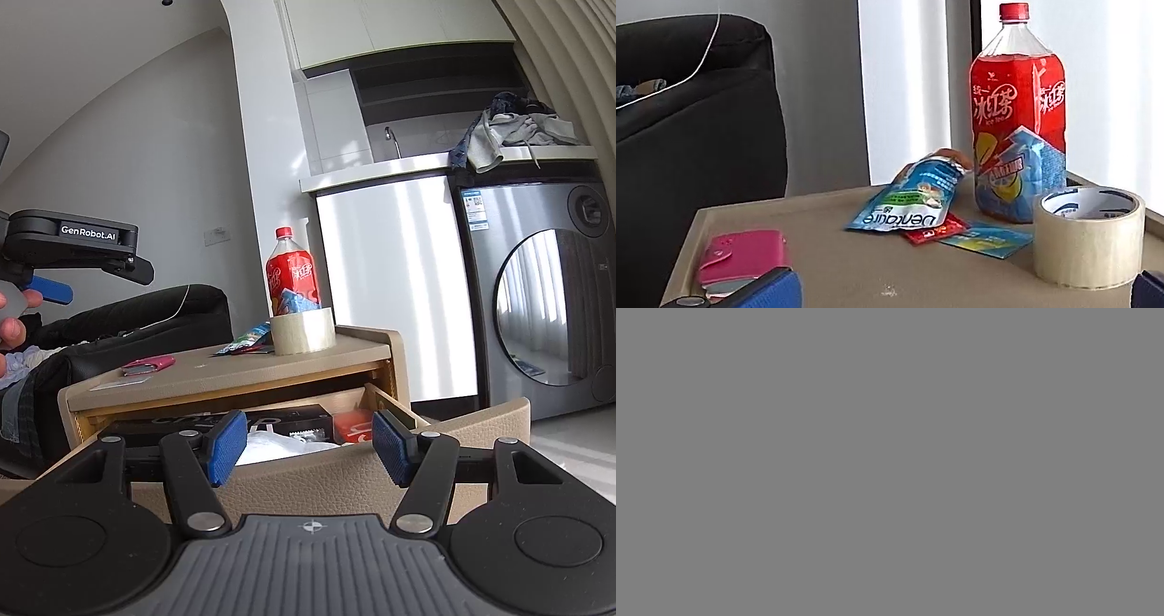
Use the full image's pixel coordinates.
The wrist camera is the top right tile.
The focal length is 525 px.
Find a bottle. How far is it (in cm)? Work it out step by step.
Pixel: (1018, 124)
Opposite edges: (971, 113), (1066, 113)
Apparent size = 1066 − 971 = 95 px
Actual size ≈ 9.2 cm
Depth = focal length × actual size / apparent size = 525 × 9.2 / 95 = 50.8 cm
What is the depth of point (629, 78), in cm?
132.7
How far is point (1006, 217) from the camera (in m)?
0.511
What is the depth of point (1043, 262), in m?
0.388
